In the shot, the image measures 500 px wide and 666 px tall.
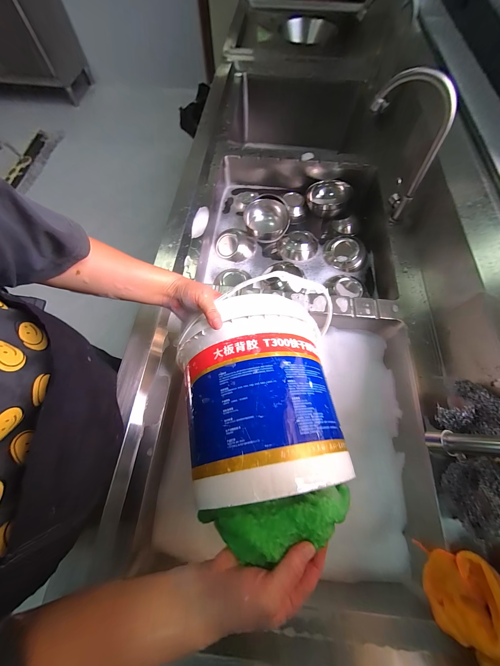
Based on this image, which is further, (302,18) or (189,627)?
(302,18)

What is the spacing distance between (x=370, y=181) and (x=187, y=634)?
3.657ft

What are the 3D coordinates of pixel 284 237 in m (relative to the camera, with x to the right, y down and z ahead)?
(0.112, -0.312, 0.760)

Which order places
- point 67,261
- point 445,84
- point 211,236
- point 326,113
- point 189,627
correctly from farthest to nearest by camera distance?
point 326,113 > point 211,236 > point 445,84 > point 67,261 > point 189,627

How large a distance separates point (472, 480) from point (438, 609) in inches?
7.86

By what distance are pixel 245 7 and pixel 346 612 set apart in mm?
2678

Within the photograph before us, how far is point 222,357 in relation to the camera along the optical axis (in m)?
0.328

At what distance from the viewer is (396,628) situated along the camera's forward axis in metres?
0.341

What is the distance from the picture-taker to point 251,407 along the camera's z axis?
0.287 m

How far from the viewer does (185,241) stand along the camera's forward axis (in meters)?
0.616

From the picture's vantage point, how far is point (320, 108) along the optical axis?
1.180 meters

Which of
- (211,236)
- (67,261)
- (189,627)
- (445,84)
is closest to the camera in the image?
(189,627)

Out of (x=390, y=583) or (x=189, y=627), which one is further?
(x=390, y=583)

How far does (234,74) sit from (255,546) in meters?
1.537

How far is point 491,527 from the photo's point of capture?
31.3 cm

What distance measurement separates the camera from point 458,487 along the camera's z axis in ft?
1.223

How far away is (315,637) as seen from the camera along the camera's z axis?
0.332m

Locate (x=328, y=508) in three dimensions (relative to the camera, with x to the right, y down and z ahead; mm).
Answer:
(81, 181, 240)

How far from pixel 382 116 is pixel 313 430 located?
117.2 cm

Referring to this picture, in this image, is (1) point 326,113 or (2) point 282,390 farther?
(1) point 326,113

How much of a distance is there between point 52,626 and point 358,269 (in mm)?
855

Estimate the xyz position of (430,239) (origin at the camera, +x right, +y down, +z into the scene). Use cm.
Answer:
(54.6, -28.2, 70.2)

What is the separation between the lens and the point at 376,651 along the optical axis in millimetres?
327
